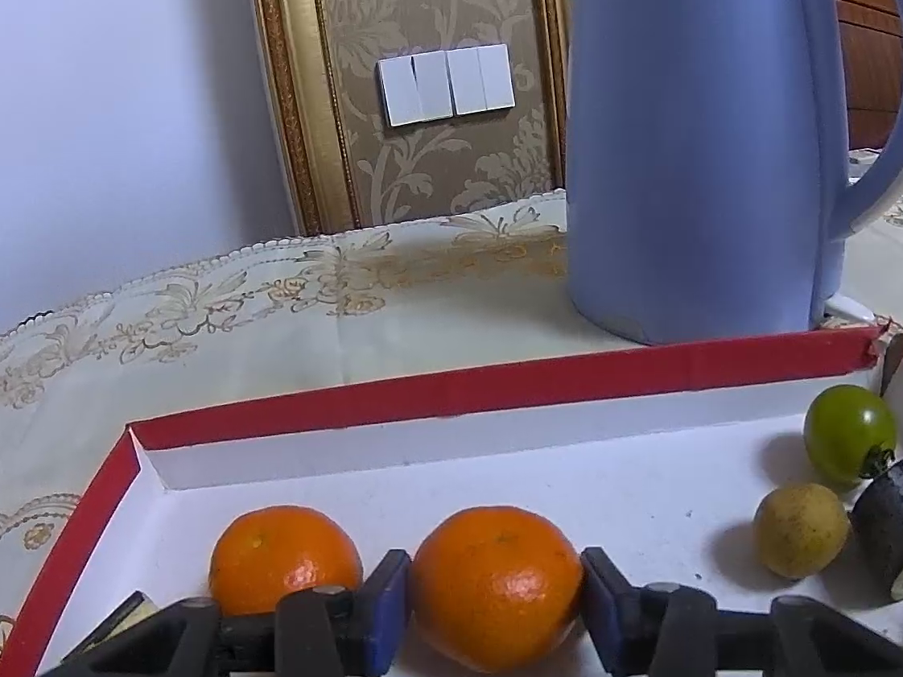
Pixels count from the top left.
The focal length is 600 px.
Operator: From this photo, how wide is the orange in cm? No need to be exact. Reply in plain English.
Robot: Approximately 4 centimeters.
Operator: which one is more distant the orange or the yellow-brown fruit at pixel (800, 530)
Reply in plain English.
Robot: I think the yellow-brown fruit.
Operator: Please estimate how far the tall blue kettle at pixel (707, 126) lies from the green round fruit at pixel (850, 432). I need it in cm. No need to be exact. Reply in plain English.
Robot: Straight line: 14 centimeters.
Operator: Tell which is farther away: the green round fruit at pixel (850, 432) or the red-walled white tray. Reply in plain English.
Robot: That's the red-walled white tray.
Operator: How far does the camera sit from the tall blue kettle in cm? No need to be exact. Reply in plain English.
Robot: I'd say 22 centimeters.
